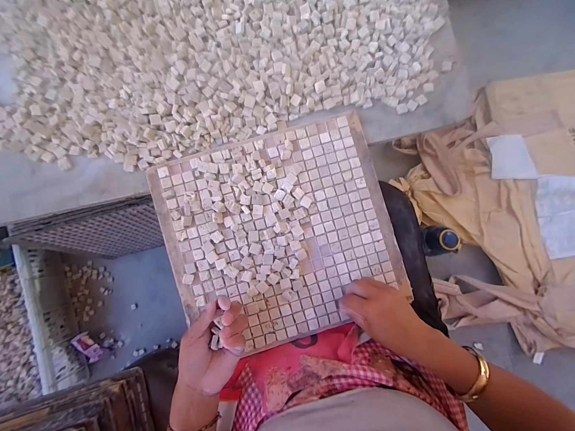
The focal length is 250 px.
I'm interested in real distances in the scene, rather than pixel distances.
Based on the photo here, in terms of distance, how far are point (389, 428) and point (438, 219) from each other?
0.722 metres

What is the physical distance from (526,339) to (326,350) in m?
0.859

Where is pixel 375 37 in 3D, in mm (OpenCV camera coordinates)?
(144, -291, 416)

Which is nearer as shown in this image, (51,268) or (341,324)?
(341,324)

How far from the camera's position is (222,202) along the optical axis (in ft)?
1.309

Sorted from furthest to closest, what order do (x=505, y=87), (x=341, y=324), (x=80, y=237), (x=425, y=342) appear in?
(x=505, y=87) > (x=80, y=237) > (x=341, y=324) > (x=425, y=342)

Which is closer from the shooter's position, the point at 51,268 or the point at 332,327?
the point at 332,327

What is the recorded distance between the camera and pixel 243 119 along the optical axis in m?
0.412

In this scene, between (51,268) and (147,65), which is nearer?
(147,65)

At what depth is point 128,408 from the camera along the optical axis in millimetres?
427

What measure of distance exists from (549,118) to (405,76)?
3.013ft

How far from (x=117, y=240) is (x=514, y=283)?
48.23 inches

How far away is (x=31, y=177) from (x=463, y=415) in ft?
2.419

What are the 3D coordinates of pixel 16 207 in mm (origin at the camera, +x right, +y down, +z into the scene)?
(-419, -13, 392)

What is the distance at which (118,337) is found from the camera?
0.812 metres

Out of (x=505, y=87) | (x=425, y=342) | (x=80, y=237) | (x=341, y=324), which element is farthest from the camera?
(x=505, y=87)

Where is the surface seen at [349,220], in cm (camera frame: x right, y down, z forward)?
(9.8, 0.8, 40.1)

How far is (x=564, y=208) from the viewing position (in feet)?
2.945

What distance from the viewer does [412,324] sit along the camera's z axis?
318mm

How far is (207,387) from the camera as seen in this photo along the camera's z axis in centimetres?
30.6

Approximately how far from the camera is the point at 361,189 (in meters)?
0.403

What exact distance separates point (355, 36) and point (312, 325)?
1.540 feet

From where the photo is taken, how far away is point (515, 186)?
0.852 meters
